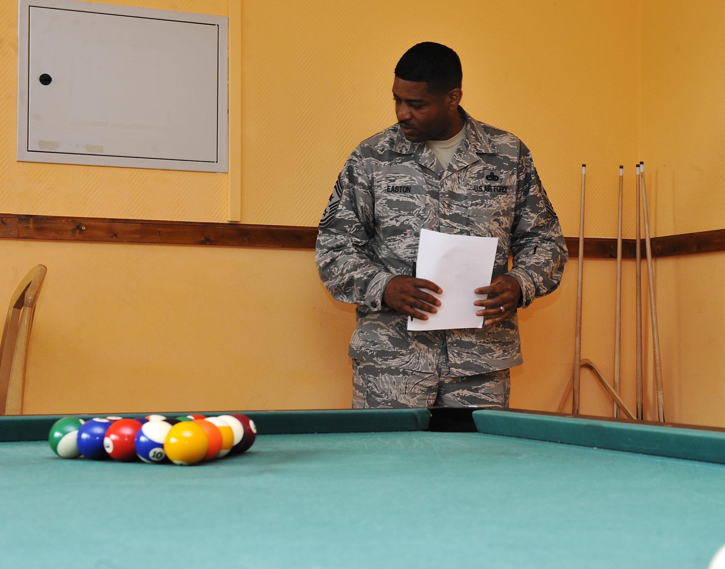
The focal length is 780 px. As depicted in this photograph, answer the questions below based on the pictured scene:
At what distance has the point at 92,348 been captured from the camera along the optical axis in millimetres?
2844

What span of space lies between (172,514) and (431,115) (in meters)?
1.87

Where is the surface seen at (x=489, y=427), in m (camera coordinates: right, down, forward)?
(0.26, 0.29, 1.58)

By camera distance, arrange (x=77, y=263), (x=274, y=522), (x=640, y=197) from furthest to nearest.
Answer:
(x=640, y=197), (x=77, y=263), (x=274, y=522)

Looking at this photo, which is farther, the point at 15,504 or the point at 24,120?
the point at 24,120

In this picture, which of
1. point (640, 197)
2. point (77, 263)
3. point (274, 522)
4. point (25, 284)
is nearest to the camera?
point (274, 522)

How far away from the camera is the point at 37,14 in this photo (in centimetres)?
279

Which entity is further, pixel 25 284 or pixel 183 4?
pixel 183 4

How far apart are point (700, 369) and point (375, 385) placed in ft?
4.71

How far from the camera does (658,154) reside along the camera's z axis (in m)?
3.35

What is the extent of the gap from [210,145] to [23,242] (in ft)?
2.50

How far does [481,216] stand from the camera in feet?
8.27

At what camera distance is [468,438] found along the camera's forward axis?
1.51 m

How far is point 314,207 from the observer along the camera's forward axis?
10.00 ft

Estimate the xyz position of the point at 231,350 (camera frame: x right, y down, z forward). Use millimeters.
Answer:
(-502, 253, 2984)

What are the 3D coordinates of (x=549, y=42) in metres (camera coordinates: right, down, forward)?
(0.81, -1.05, 3.38)

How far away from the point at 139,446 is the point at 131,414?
12.1 inches

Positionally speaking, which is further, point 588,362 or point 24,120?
point 588,362

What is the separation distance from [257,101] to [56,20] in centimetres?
77

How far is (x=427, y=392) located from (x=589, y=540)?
1.73 metres

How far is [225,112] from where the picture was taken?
2.97 meters

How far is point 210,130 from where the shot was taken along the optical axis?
295cm

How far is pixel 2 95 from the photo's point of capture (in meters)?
2.77
